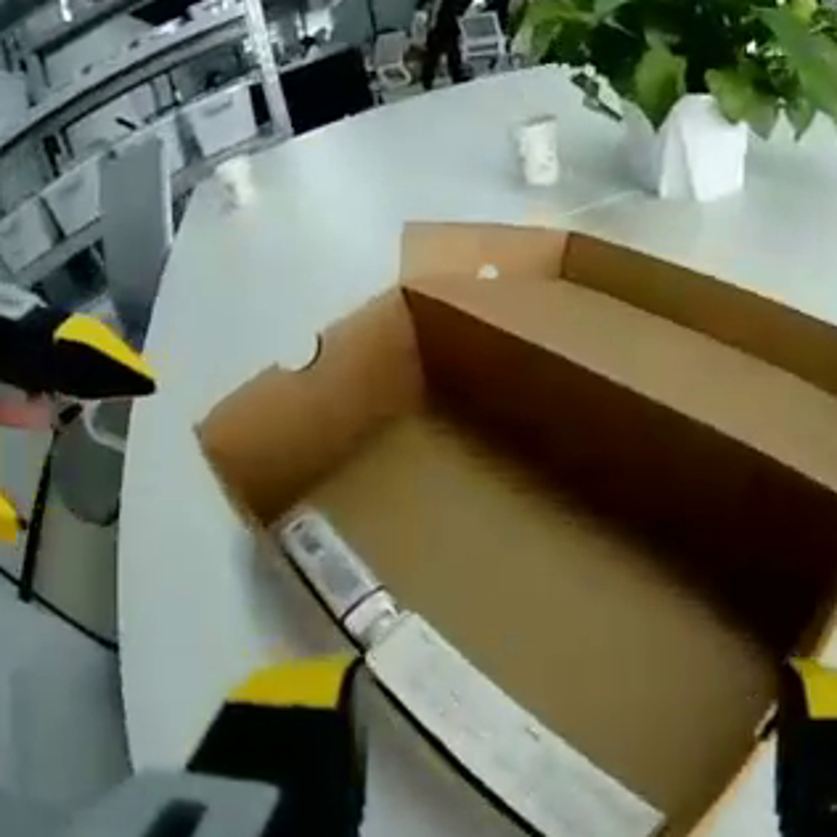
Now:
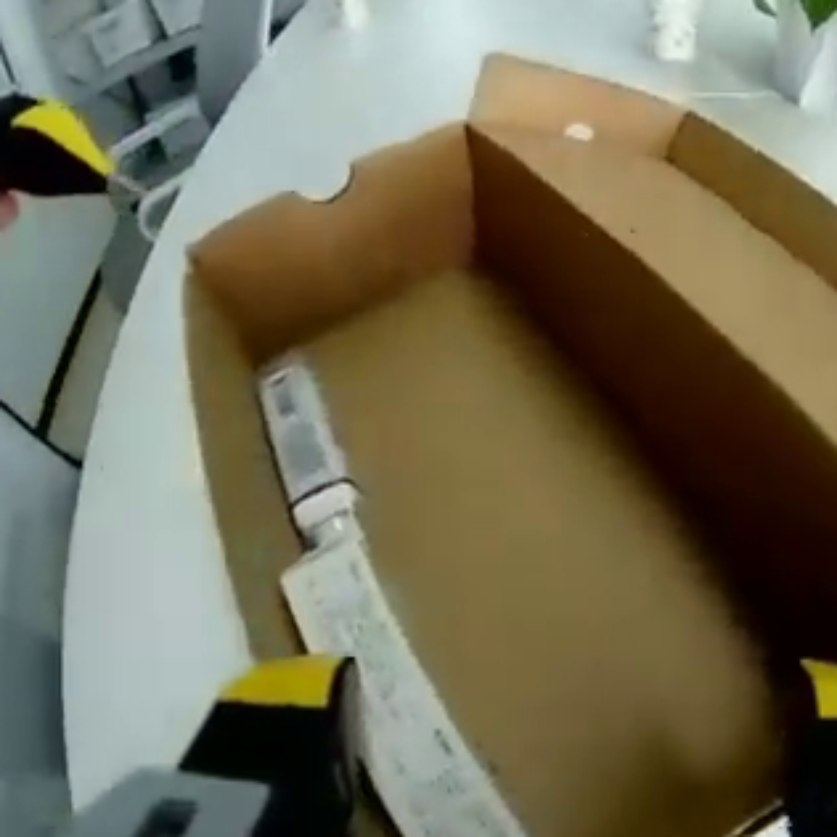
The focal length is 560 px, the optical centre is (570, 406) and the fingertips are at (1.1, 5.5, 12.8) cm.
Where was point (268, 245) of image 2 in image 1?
[263, 414]
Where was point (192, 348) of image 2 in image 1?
[232, 508]
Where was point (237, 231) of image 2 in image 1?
[235, 406]
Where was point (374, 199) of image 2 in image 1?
[342, 362]
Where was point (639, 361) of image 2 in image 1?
[590, 439]
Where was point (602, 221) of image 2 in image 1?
[532, 337]
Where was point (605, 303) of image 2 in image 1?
[552, 403]
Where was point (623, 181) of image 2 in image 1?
[536, 302]
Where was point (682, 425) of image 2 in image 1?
[636, 477]
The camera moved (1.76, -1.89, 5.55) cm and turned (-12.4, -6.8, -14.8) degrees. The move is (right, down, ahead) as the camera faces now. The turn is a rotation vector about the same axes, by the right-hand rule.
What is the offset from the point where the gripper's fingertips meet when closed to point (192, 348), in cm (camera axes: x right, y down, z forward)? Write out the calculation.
In image 1: (232, 508)
Lens distortion: too large to triangulate
Estimated depth ≈ 16.9 cm
Right of the camera ≈ -13.8 cm
Down from the camera ≈ -2.1 cm
Offset = (right, down, depth) - fingertips = (-13.8, -2.1, 16.9) - (1.1, 5.5, 12.8) = (-14.9, -7.6, 4.1) cm
Between the fingers? no
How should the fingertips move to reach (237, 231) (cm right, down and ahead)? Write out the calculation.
In image 1: (235, 406)
Lens distortion: too large to triangulate
Estimated depth ≈ 21.4 cm
Right of the camera ≈ -15.3 cm
Down from the camera ≈ -8.0 cm
Offset = (right, down, depth) - fingertips = (-15.3, -8.0, 21.4) - (1.1, 5.5, 12.8) = (-16.4, -13.5, 8.6) cm
Between the fingers? no
